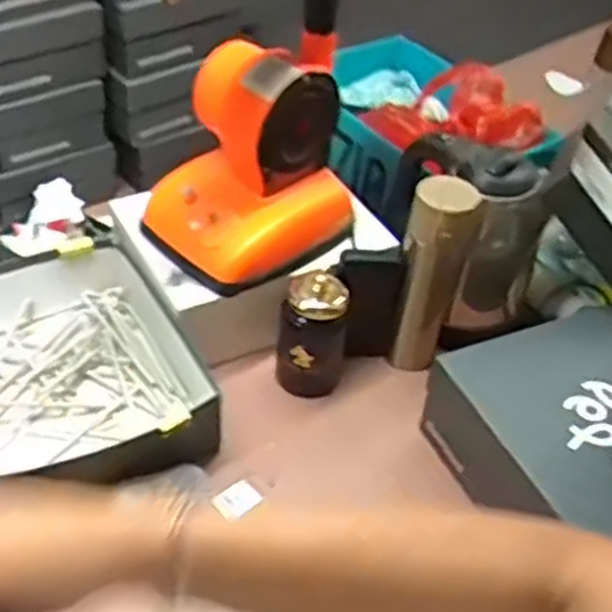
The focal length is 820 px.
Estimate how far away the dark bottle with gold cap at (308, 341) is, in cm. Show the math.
Edges: (319, 269), (307, 398)
Actual size ≈ 14.8 cm
Size in pixels = √((319 - 307)² + (398 - 269)²) = 130 px
Depth = focal length × actual size / size in pixels = 820 × 14.8 / 130 = 93.4 cm
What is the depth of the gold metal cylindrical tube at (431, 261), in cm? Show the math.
Edges: (455, 176), (409, 371)
Actual size ≈ 22.9 cm
Size in pixels = √((455 - 409)² + (371 - 176)²) = 200 px
Depth = focal length × actual size / size in pixels = 820 × 22.9 / 200 = 93.9 cm
